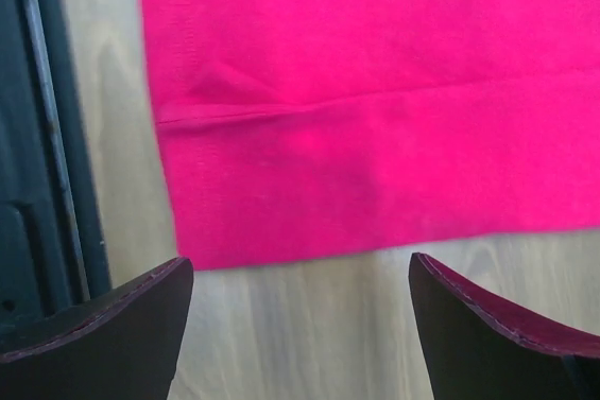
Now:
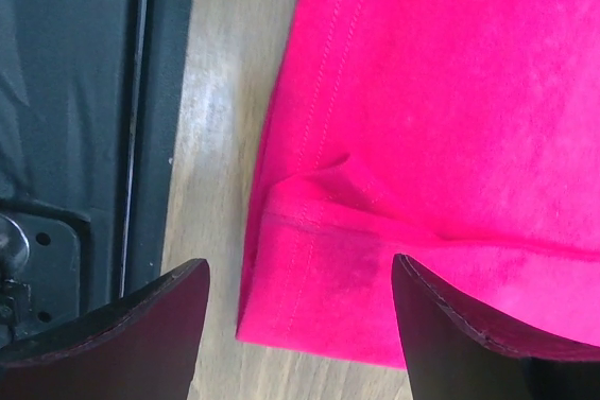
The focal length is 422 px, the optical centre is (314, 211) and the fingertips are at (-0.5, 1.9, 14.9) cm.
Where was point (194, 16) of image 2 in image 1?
[68, 0]
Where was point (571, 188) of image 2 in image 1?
[418, 31]
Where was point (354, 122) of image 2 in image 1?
[212, 38]
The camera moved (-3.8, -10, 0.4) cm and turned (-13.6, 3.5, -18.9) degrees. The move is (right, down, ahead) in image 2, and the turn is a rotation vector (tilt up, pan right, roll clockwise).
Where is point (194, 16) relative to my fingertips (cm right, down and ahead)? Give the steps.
Same point in image 1: (68, 0)
Lens distortion: small
Without the rotation = (68, 0) rotated by (13.6, -3.5, 18.9) degrees = (100, -253)
Parallax in y = -253 - 16 = -269 px
Pixels from centre = -253 - 211 = -464 px
Depth = (focal length * move down - pixels from centre * move ahead) / parallax = (422 * (-10) - (-464) * 0.4) / (-269) = (-4220 - (-185.6)) / (-269) = -4034.4 / (-269) = 15.0 cm
Right of the camera = (x - centre x) * depth / focal length = (194 - 314) * 15.0 / 422 = -4.3 cm
Down from the camera = (y - centre y) * depth / focal length = (16 - 211) * 15.0 / 422 = -6.9 cm
From the fingertips = (right, down, depth) - fingertips = (-4.3, -6.9, 15.0) - (-0.5, 1.9, 14.9) = (-3.8, -8.8, 0.1) cm
Is that point where the fingertips would close? no
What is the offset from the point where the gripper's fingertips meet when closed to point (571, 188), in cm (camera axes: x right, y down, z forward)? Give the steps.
Same point in image 1: (418, 31)
Lens distortion: small
Without the rotation = (418, 31) rotated by (13.6, -3.5, 18.9) degrees = (479, -49)
Parallax in y = -49 - 188 = -237 px
Pixels from centre = -49 - 211 = -260 px
Depth = (focal length * move down - pixels from centre * move ahead) / parallax = (422 * (-10) - (-260) * 0.4) / (-237) = (-4220 - (-104)) / (-237) = -4116 / (-237) = 17.4 cm
Right of the camera ~ 10.8 cm
Down from the camera ~ -1.0 cm
From the fingertips = (right, down, depth) - fingertips = (10.8, -1.0, 17.4) - (-0.5, 1.9, 14.9) = (11.3, -2.9, 2.5) cm
Is that point where the fingertips would close? no
